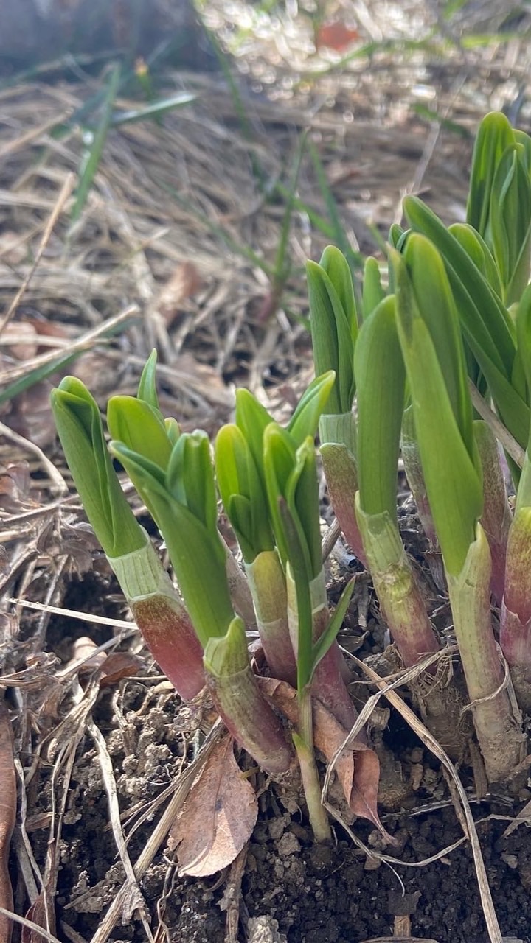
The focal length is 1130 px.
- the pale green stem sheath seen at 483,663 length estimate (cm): 5.4
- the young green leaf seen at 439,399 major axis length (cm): 6.1
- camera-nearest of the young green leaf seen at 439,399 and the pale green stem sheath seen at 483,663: young green leaf
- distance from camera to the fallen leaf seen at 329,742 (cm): 24.8
